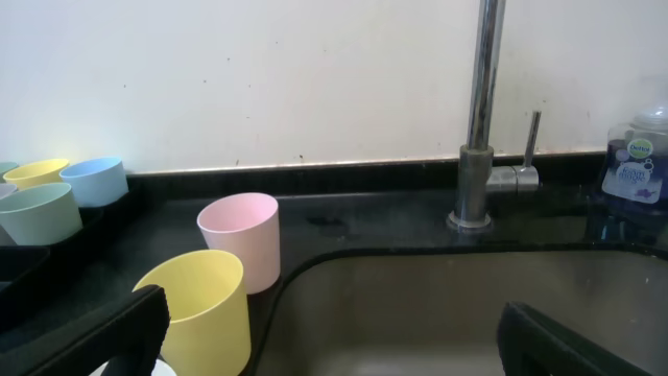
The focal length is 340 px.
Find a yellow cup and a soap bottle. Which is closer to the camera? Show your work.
Yellow cup: pixel (205, 350), depth ≈ 22.0 cm
Soap bottle: pixel (634, 175), depth ≈ 41.6 cm
Compare the depths: 22.0 < 41.6
Closer: yellow cup
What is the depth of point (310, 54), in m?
0.46
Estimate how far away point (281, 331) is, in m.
0.31
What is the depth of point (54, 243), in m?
0.37
